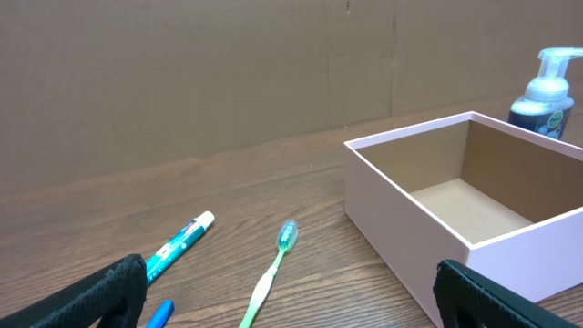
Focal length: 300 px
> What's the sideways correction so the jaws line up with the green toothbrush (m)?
0.005 m to the left
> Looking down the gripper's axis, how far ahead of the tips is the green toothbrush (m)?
0.203 m
